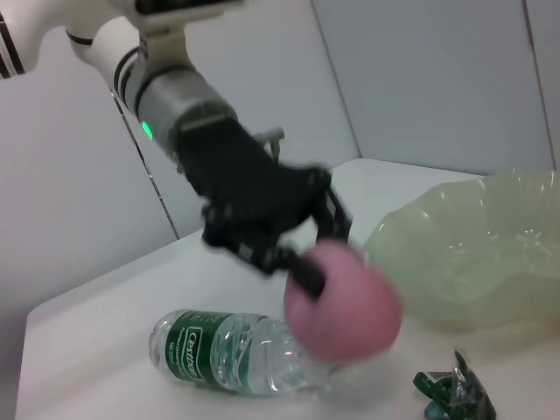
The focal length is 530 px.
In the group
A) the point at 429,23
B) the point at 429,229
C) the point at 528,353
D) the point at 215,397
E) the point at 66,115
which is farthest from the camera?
the point at 66,115

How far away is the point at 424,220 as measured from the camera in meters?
0.518

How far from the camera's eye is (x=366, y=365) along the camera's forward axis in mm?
410

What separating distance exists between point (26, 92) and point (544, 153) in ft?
2.209

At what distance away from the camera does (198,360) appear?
16.51 inches

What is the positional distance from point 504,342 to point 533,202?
0.556 ft

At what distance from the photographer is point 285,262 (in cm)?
31.4

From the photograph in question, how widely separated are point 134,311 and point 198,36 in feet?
1.400

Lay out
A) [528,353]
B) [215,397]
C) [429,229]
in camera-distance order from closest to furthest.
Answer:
1. [528,353]
2. [215,397]
3. [429,229]

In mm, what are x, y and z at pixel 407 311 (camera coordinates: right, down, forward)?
(105, 87, 460)

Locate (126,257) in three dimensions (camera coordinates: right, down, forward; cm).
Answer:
(-25.7, 7.5, 85.8)

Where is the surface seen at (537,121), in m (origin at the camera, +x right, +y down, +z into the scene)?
(0.270, -0.097, 0.574)

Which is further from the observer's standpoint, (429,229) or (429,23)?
(429,23)

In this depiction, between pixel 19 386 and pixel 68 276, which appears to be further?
pixel 68 276

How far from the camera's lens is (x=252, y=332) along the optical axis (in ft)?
1.326

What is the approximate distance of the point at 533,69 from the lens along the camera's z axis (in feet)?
1.806

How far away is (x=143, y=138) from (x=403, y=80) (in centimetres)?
40.4

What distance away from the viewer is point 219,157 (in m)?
0.363

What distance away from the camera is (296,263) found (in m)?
0.312

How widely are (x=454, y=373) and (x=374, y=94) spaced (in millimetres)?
569

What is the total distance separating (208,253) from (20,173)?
0.961 feet

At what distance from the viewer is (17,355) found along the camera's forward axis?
0.817 metres

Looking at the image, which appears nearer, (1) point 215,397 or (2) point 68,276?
(1) point 215,397
